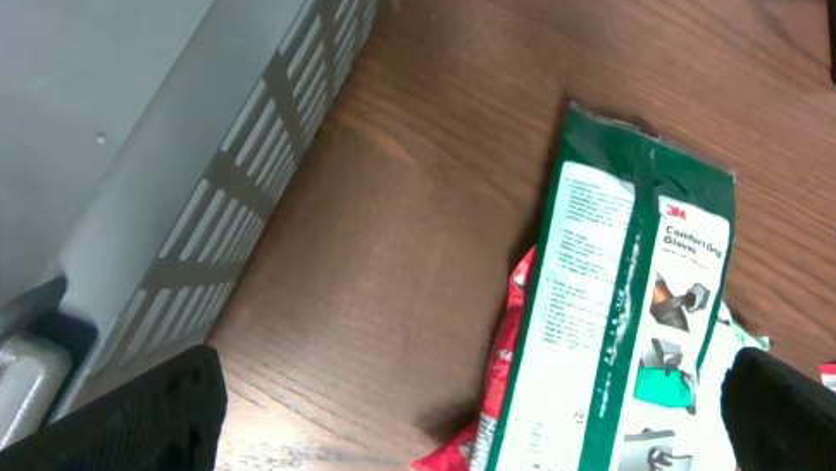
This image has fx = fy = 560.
### Where's the green package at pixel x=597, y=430 relative to you, gripper frame, all three ways? [centimeters]
right 7.6 cm, down 20.6 cm and forward 16.1 cm

